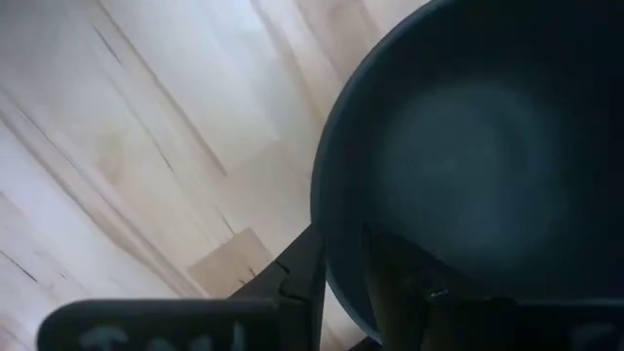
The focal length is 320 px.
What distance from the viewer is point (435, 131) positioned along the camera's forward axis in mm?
150

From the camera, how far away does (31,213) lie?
0.518ft

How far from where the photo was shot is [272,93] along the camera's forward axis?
0.542 ft

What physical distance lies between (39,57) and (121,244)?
9.7cm

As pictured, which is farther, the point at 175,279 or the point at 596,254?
the point at 175,279

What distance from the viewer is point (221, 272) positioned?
0.180 m

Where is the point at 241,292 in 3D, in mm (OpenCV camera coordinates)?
(-14, 23, 63)

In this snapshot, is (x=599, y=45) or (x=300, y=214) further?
(x=300, y=214)

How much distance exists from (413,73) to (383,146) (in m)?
0.034

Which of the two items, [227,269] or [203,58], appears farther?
[227,269]

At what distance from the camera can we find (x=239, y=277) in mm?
182

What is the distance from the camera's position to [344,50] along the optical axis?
16.6cm

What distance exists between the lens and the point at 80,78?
150 millimetres

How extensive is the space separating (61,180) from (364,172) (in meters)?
0.149

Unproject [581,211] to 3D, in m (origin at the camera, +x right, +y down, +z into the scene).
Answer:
(0.125, 0.016, 0.146)

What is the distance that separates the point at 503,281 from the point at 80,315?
0.165 m

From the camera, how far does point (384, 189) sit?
0.486 feet
